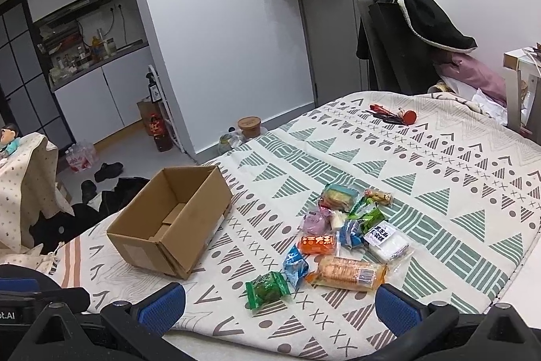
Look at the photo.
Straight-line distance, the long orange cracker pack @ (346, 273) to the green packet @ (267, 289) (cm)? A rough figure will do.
The distance is about 11cm.
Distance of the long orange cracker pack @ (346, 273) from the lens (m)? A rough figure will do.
Roughly 0.37m.
